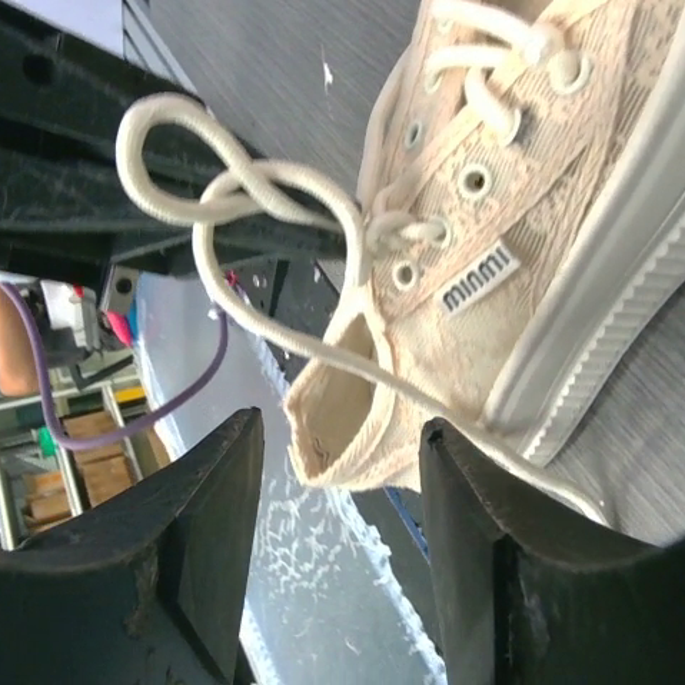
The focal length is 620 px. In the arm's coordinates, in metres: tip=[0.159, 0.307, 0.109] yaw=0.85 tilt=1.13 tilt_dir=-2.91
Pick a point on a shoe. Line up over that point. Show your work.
Shoe: pixel (588, 127)
Going straight down, the gripper lands at: (498, 385)
Gap right in the picture ~ 0.023 m
Gap up in the picture ~ 0.067 m
Picture right, in the arm's axes = (cos(yaw), sin(yaw)) = (cos(0.85), sin(0.85)) = (0.660, 0.751)
Picture up, in the arm's axes = (-sin(yaw), cos(yaw)) = (-0.751, 0.660)
Move = gap right * picture right + gap up * picture up = 0.023 * (0.660, 0.751) + 0.067 * (-0.751, 0.660) = (-0.035, 0.061) m
New position = tip + move = (0.159, 0.307) + (-0.035, 0.061) = (0.124, 0.368) m
Distance to move = sqrt((-0.035)**2 + 0.061**2) = 0.070 m
Lined up to begin with (within 0.02 m)? 0.070 >= 0.02, so no
